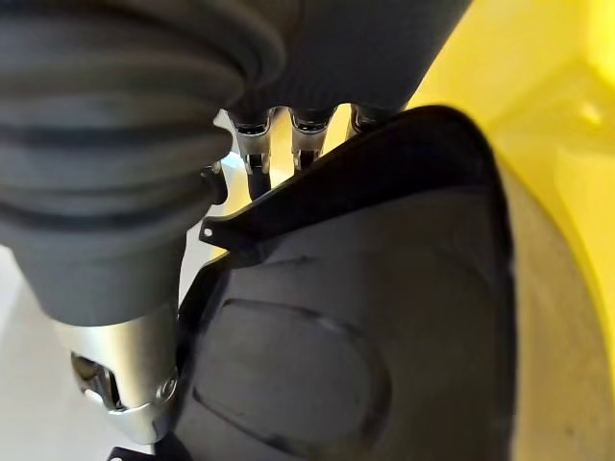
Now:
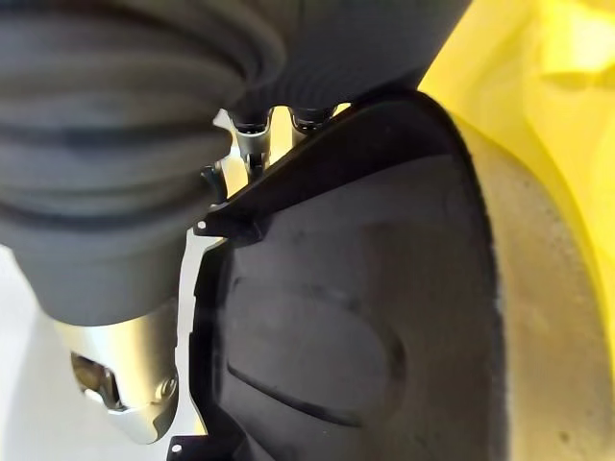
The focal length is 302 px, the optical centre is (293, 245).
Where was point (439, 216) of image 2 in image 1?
[444, 309]
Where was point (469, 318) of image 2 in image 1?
[465, 433]
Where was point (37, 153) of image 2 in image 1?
on the gripper
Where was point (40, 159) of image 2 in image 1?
on the gripper
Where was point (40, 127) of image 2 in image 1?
on the gripper
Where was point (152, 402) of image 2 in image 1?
on the gripper
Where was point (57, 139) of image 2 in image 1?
on the gripper
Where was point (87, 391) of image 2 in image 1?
on the gripper
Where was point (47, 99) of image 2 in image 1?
on the gripper
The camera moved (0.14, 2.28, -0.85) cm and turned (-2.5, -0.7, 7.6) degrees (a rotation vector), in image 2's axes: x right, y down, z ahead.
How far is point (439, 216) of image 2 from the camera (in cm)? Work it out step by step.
Same point in image 1: (444, 309)
Lens distortion: small
With the camera's turn undone = (444, 309) rotated by (2.5, 0.7, -7.6) degrees = (454, 275)
Parallax in y = 275 - 216 = 59 px
Pixels from centre = 275 - 245 = 30 px
Depth = (focal length × move down - pixels from centre × move ahead) / parallax = (302 × 2.28 - 30 × (-0.85)) / 59 = (688.56 - (-25.5)) / 59 = 714.06 / 59 = 12.1 cm
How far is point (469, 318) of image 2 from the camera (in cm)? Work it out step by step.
Same point in image 1: (465, 433)
Lens distortion: small
With the camera's turn undone = (465, 433) rotated by (2.5, 0.7, -7.6) degrees = (488, 393)
Parallax in y = 393 - 318 = 75 px
Pixels from centre = 393 - 245 = 148 px
Depth = (focal length × move down - pixels from centre × move ahead) / parallax = (302 × 2.28 - 148 × (-0.85)) / 75 = (688.56 - (-125.8)) / 75 = 814.36 / 75 = 10.9 cm
